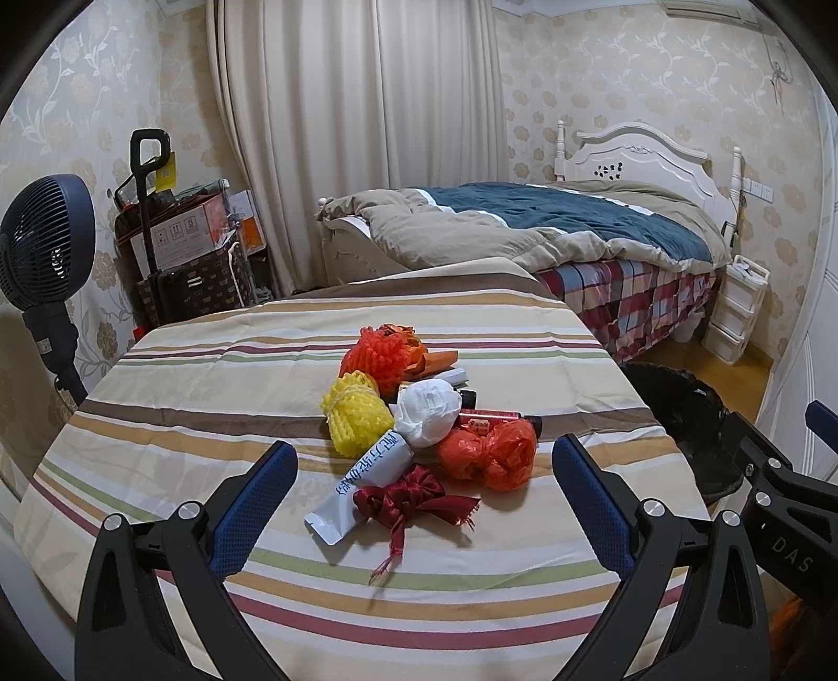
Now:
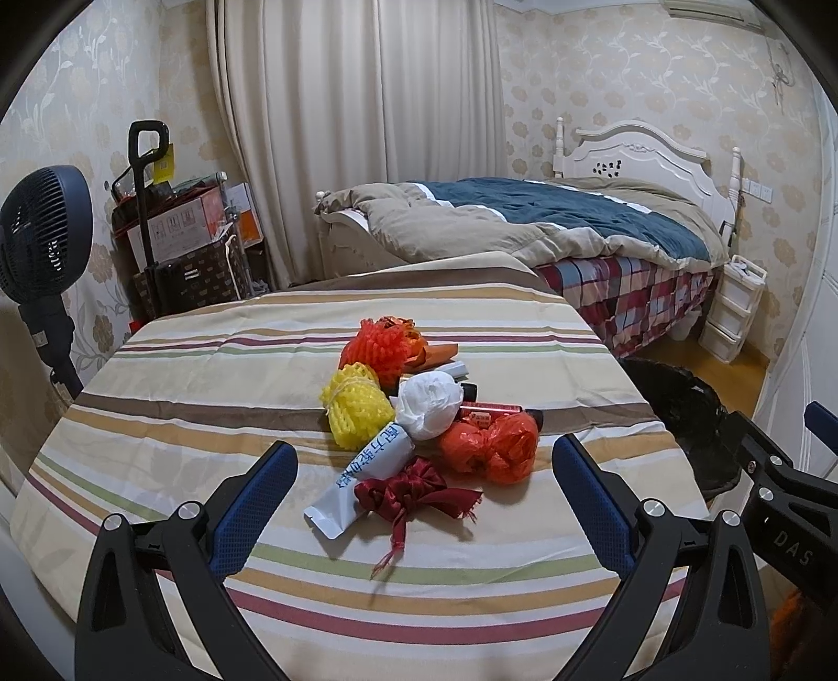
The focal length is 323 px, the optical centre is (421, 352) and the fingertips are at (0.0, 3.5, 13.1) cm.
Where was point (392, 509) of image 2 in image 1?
[391, 516]
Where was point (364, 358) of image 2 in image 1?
[364, 366]
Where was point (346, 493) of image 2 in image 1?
[345, 500]
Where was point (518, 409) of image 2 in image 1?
[517, 416]
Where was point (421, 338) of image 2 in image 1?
[421, 346]
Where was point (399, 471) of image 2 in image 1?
[398, 478]
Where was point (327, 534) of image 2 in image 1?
[327, 540]
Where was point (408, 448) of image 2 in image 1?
[407, 456]
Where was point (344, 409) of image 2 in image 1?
[344, 417]
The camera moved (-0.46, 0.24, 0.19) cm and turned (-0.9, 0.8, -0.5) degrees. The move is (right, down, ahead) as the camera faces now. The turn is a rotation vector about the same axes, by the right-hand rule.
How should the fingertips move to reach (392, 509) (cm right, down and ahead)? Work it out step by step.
In image 1: (391, 516)
Lens distortion: small
Corrected for the turn = (391, 516) rotated by (0.9, -0.8, 0.5) degrees = (385, 510)
Shift in x = 385 - 392 = -7 px, too small to triangulate
Depth ~ 18.6 cm
Right of the camera ~ -1.8 cm
Down from the camera ~ 9.9 cm
Offset = (right, down, depth) - fingertips = (-1.8, 9.9, 18.6) - (0.0, 3.5, 13.1) = (-1.8, 6.4, 5.5) cm
Between the fingers? no
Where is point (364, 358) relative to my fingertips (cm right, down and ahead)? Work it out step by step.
In image 1: (364, 366)
Lens distortion: small
Corrected for the turn = (364, 366) rotated by (0.9, -0.8, 0.5) degrees = (359, 360)
Shift in x = 359 - 364 = -5 px, too small to triangulate
Depth ~ 27.1 cm
Right of the camera = (x - centre x) * depth / focal length = (364 - 421) * 27.1 / 323 = -4.8 cm
Down from the camera = (y - centre y) * depth / focal length = (358 - 352) * 27.1 / 323 = 0.5 cm
Offset = (right, down, depth) - fingertips = (-4.8, 0.5, 27.1) - (0.0, 3.5, 13.1) = (-4.8, -3.0, 14.0) cm
Between the fingers? no
